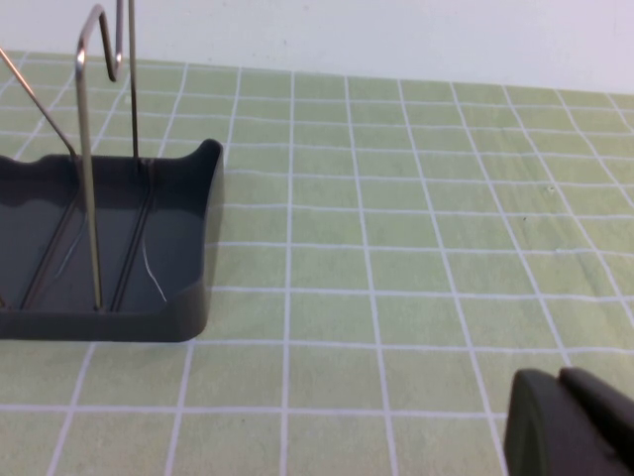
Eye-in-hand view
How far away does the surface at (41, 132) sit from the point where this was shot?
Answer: about 0.452 metres
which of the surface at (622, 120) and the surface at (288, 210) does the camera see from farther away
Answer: the surface at (622, 120)
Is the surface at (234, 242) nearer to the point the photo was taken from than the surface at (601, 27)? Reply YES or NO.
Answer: YES
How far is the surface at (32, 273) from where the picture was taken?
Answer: about 0.345 metres
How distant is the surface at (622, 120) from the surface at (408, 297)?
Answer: about 0.326 metres
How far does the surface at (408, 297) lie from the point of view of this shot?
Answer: about 0.358 metres
